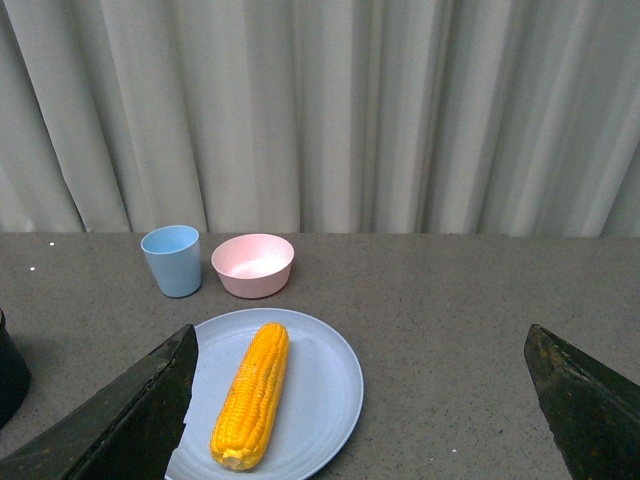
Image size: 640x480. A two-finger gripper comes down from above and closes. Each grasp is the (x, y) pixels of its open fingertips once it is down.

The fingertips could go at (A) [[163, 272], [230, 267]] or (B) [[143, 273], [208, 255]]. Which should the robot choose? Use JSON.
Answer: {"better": "B", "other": "finger_hits_object"}

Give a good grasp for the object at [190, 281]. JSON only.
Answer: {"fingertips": [[140, 264], [206, 250]]}

